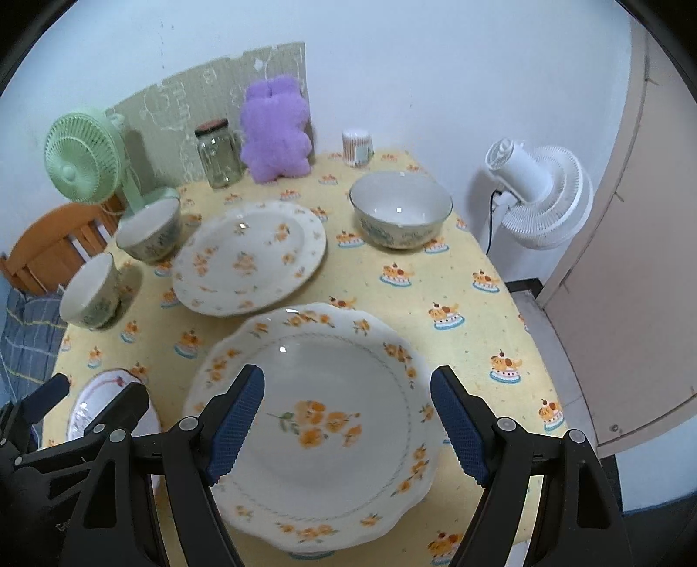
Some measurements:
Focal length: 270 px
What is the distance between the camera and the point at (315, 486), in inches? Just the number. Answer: 6.7
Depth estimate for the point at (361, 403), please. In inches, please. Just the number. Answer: 8.6
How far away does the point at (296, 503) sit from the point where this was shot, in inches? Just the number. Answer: 6.3
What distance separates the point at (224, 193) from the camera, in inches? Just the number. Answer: 18.5
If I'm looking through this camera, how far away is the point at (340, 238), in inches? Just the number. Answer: 14.2
